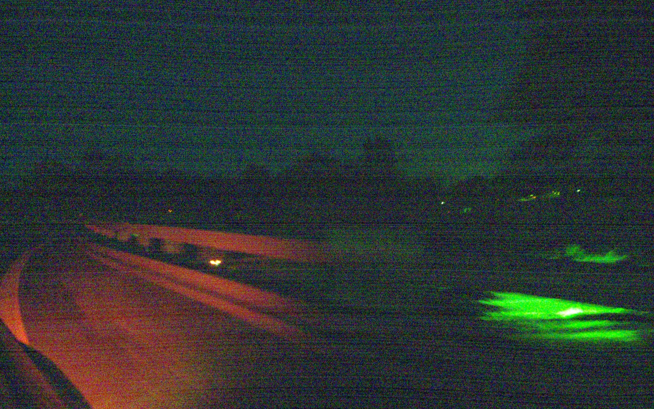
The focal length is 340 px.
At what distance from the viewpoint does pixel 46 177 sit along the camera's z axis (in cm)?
6212

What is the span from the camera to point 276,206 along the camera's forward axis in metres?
71.7

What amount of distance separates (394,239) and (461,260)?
65.3 inches

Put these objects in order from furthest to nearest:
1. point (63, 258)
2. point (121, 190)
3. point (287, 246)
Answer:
point (121, 190) > point (287, 246) > point (63, 258)

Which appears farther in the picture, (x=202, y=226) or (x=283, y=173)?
(x=283, y=173)

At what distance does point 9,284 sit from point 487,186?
5695cm

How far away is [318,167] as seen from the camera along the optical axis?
56509 millimetres

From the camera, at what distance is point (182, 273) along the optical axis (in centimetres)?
4749

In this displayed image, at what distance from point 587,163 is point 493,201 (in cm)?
309

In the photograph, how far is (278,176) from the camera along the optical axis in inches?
2533

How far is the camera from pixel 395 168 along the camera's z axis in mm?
64123

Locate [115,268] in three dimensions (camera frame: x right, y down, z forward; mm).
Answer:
(-4137, 1260, 6801)

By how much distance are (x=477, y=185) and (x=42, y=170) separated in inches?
3019

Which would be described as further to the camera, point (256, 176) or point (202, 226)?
point (256, 176)

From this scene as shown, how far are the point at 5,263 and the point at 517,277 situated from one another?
64.7ft

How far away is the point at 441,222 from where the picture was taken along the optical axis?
27.4 feet

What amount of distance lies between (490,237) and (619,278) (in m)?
23.5

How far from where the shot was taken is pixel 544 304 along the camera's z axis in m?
1.73

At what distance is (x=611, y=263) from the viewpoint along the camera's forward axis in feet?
91.1

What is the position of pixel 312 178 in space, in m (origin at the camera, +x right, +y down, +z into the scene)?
(-1.53, -4.06, 55.79)

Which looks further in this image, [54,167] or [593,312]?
[54,167]

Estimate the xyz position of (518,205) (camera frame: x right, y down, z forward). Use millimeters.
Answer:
(5799, 62, 10006)

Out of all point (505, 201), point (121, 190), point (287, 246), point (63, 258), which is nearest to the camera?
point (505, 201)
